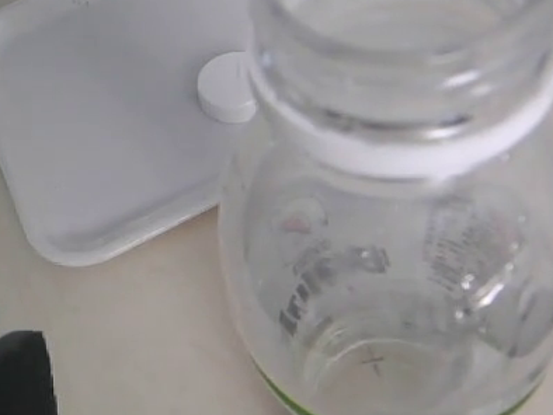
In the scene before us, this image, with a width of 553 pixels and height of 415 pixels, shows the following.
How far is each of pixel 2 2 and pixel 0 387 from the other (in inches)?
16.96

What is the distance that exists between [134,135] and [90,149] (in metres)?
0.024

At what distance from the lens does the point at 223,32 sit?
416mm

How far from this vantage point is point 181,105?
1.286 ft

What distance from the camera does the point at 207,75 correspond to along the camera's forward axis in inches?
15.30

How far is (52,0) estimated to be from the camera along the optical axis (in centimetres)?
45.5

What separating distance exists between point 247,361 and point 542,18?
246 mm

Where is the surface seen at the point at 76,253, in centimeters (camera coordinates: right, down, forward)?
(-9.7, 2.2, 34.8)

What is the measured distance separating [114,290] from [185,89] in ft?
0.414

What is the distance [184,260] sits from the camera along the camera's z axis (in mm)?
340

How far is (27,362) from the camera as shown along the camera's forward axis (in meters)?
0.101

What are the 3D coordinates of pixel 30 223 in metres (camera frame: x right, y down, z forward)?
(-0.125, 0.008, 0.363)

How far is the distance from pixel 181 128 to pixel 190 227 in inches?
2.54

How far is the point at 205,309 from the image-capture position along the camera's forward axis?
324 millimetres

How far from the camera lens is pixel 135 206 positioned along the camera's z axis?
361mm

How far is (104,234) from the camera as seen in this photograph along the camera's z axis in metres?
0.354

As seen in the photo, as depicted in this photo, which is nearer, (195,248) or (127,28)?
(195,248)

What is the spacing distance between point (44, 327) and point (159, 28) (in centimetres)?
19.4

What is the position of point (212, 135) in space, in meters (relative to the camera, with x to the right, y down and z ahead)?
(-0.034, -0.039, 0.377)
